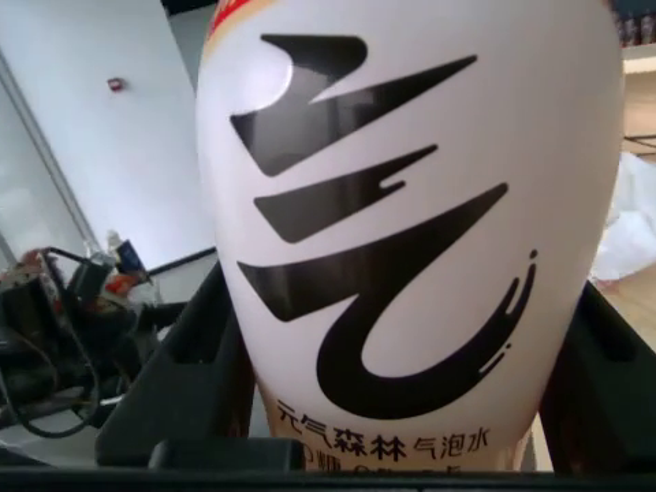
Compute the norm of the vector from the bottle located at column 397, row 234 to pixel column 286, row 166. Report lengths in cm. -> I get 1.8 cm.
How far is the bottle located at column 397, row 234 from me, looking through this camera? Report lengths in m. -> Around 0.060 m.
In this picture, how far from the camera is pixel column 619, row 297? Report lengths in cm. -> Roughly 43.4 cm.
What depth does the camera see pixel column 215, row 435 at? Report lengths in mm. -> 70 mm, roughly.
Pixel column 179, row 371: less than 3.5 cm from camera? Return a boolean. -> False
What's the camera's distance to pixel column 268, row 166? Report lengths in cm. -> I'd say 6.2 cm.
